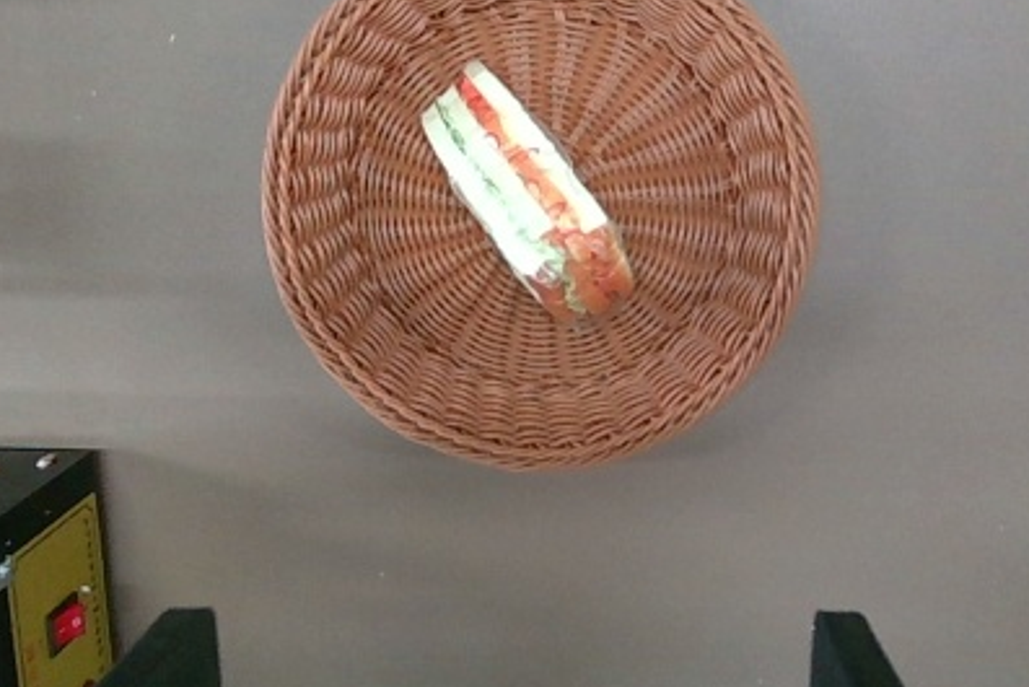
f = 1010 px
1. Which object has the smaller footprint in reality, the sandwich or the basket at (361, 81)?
the sandwich
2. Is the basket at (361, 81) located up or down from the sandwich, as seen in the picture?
up
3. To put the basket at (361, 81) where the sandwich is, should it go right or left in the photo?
right
